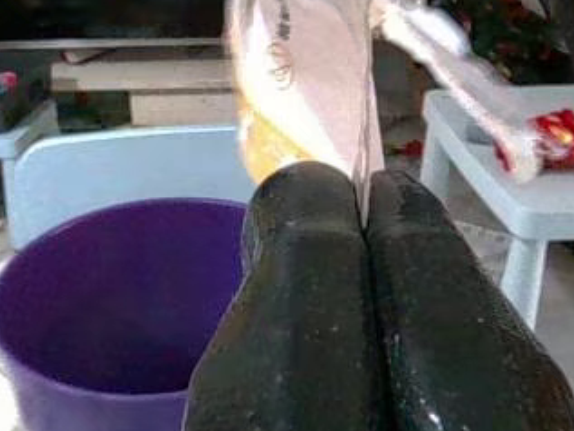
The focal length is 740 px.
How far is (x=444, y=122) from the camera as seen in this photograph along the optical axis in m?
1.242

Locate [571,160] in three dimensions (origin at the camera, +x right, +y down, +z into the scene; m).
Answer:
(0.406, -0.079, 1.044)

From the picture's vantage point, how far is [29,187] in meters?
0.775

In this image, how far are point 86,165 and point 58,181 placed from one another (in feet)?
0.109

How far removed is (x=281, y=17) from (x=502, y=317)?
73 millimetres

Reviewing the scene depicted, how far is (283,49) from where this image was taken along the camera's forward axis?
4.93 inches

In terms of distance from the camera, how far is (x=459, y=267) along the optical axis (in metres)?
0.071

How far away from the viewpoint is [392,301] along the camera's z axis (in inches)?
2.69

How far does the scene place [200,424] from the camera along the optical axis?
64 millimetres

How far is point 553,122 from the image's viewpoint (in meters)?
1.040

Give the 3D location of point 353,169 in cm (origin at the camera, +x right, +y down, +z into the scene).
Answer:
(1.1, -0.7, 11.6)

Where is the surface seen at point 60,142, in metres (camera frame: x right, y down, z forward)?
(-0.236, -0.077, 0.768)

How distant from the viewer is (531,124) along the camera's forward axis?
3.442 feet

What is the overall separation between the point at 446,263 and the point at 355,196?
28 mm

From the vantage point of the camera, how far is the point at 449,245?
0.249 ft
